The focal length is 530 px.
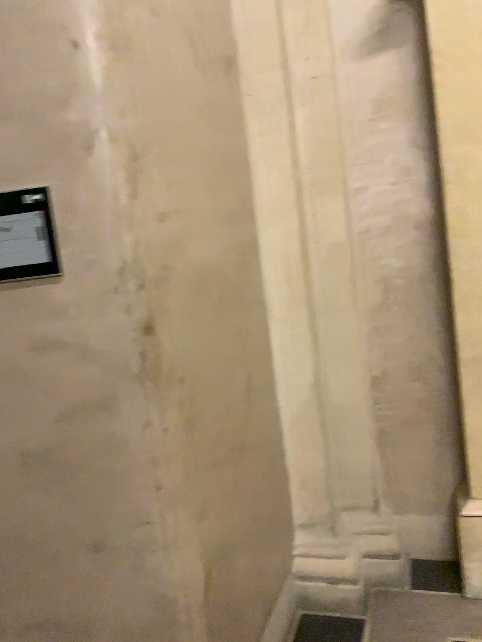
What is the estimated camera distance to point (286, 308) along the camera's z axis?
2.23 meters

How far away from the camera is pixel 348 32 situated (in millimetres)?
2346

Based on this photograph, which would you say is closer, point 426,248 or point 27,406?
point 27,406

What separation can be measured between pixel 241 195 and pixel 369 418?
119cm

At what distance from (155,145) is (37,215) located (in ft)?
1.30

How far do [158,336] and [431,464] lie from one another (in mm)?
1659

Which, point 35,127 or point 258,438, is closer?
point 35,127

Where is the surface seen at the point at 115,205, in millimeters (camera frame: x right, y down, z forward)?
(-292, -255, 1255)

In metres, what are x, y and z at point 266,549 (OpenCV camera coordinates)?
(0.10, 0.91, 2.07)

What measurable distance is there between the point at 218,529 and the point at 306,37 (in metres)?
1.95

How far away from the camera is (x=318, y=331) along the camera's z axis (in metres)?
2.36

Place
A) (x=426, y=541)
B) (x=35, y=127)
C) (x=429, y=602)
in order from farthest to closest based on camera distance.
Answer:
1. (x=426, y=541)
2. (x=429, y=602)
3. (x=35, y=127)

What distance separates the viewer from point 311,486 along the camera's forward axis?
2.28 metres

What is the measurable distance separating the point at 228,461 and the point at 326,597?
888 millimetres

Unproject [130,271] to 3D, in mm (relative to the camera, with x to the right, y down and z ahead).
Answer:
(-264, -104, 1292)

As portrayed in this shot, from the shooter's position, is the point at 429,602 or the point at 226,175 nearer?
the point at 226,175

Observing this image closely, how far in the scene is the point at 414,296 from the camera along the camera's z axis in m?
2.40

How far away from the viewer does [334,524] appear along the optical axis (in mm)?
2383

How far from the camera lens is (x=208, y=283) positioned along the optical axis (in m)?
1.76

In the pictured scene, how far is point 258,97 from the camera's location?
6.97 feet

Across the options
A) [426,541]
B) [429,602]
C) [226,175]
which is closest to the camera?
[226,175]

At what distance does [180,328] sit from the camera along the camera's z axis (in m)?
1.53

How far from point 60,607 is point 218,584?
18.2 inches
